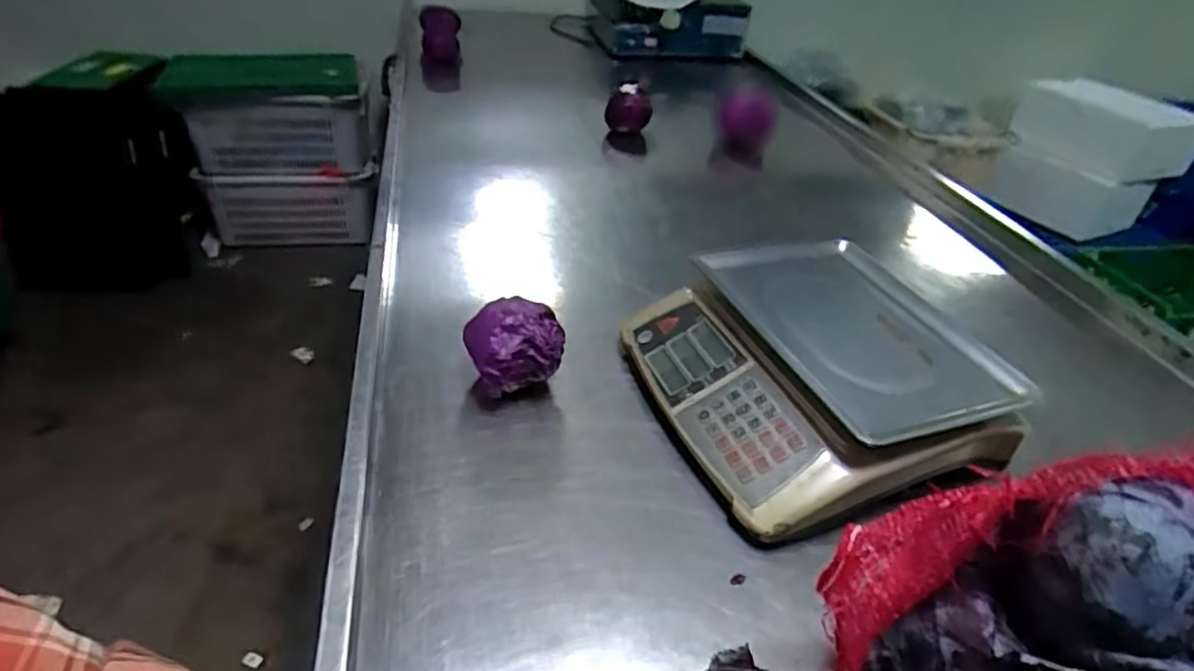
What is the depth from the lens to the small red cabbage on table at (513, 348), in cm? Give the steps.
Edge pixels: (471, 359), (561, 325)
Real size across the line of sight ≈ 10.9 cm
Size in pixels = √((561 - 471)² + (359 - 325)²) = 96 px
Focal length ≈ 660 px
Distance from the camera = focal length × real size / size in pixels = 660 × 10.9 / 96 = 74.9 cm
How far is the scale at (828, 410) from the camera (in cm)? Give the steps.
Edge pixels: (703, 253), (884, 498)
Real size across the line of sight ≈ 35.4 cm
Size in pixels = √((884 - 703)² + (498 - 253)²) = 305 px
Distance from the camera = focal length × real size / size in pixels = 660 × 35.4 / 305 = 76.6 cm
